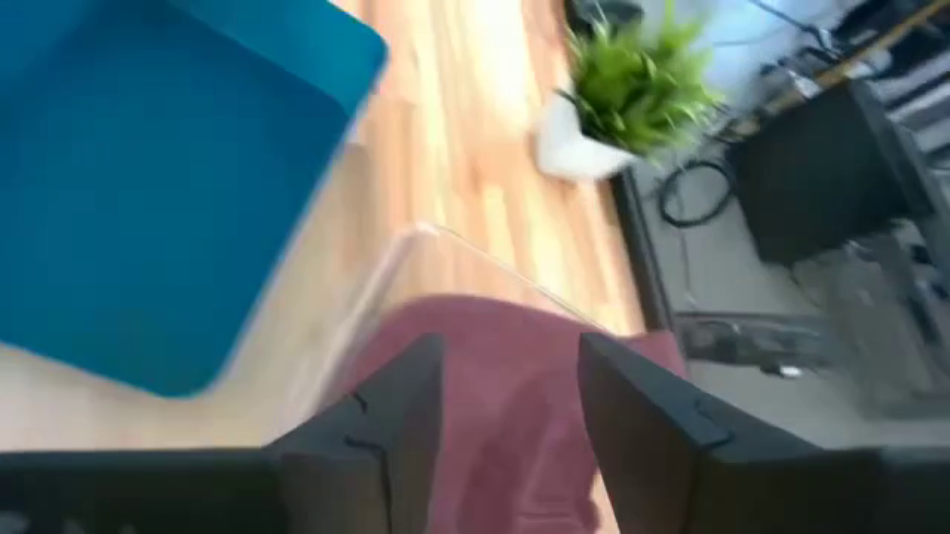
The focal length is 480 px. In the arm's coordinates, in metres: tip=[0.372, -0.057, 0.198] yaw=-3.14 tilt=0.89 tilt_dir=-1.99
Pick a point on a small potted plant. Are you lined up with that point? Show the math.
Small potted plant: pixel (631, 104)
Spot straight below the gripper: (324, 434)
Offset right in the image: about 0.175 m
Offset up in the image: about 0.236 m
Image right, in the arm's axes = (cos(yaw), sin(yaw)) = (cos(-3.14), sin(-3.14)) = (-1.000, -0.002)
Image up, in the arm's axes = (-sin(yaw), cos(yaw)) = (0.002, -1.000)
Move = offset right * image right + offset up * image up = 0.175 * (-1.000, -0.002) + 0.236 * (0.002, -1.000) = (-0.175, -0.236) m
Goal = tip + move = (0.372, -0.057) + (-0.175, -0.236) = (0.197, -0.293) m
Length of the move = sqrt((-0.175)^2 + (-0.236)^2) = 0.294 m
Lined up (within 0.02 m)? 0.294 >= 0.02, so no
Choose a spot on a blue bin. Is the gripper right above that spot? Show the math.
Blue bin: pixel (180, 101)
Spot straight below the gripper: (324, 434)
Offset right in the image: about -0.120 m
Offset up in the image: about 0.199 m
Image right, in the arm's axes = (cos(yaw), sin(yaw)) = (cos(-3.14), sin(-3.14)) = (-1.000, -0.002)
Image up, in the arm's axes = (-sin(yaw), cos(yaw)) = (0.002, -1.000)
Move = offset right * image right + offset up * image up = -0.120 * (-1.000, -0.002) + 0.199 * (0.002, -1.000) = (0.120, -0.199) m
Goal = tip + move = (0.372, -0.057) + (0.120, -0.199) = (0.492, -0.256) m
Length of the move = sqrt(0.120^2 + (-0.199)^2) = 0.232 m
Lined up (within 0.02 m)? 0.232 >= 0.02, so no
